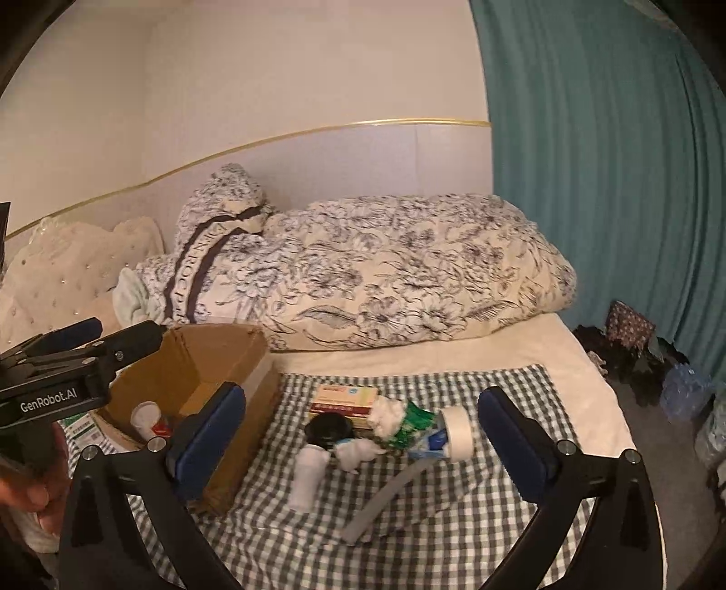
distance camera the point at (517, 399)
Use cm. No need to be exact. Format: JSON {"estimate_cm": 40}
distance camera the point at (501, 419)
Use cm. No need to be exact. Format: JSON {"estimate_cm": 9}
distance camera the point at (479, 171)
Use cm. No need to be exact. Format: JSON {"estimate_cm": 104}
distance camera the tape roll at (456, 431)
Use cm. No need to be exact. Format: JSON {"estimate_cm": 31}
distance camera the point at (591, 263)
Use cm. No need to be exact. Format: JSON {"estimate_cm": 113}
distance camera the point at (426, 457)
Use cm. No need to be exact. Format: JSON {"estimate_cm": 35}
